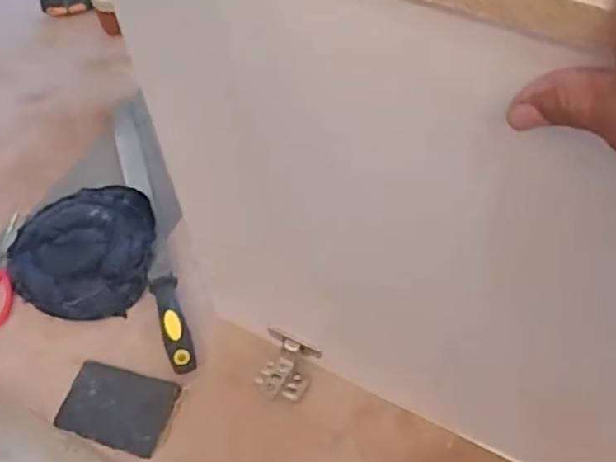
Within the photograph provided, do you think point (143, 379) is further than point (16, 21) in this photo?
No

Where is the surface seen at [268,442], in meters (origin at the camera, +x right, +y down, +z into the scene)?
(-0.039, 0.206, 0.638)

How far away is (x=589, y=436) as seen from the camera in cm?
51.9

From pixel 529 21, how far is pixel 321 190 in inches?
12.45

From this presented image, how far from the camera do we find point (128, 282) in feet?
2.433

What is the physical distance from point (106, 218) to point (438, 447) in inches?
17.85

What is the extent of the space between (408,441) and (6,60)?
0.750 metres

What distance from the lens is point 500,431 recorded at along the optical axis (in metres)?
0.585

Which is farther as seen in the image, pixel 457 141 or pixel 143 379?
pixel 143 379

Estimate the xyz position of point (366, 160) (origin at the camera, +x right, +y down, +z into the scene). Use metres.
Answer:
(0.048, -0.058, 0.546)

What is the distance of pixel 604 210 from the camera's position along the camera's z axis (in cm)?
46.3

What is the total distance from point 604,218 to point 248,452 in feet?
1.269

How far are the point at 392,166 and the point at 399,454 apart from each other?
0.288 meters

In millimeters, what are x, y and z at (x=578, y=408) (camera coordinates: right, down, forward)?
(214, 141, 519)

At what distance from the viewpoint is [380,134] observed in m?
0.529

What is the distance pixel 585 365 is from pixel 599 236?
0.106 meters

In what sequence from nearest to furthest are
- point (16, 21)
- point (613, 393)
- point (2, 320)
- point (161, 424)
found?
point (613, 393) < point (161, 424) < point (2, 320) < point (16, 21)

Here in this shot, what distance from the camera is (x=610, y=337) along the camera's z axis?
19.06 inches

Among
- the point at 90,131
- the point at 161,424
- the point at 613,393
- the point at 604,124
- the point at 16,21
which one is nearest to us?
the point at 604,124

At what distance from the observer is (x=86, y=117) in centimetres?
87.5

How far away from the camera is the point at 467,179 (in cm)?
52.0

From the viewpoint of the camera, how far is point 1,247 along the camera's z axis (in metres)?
0.788
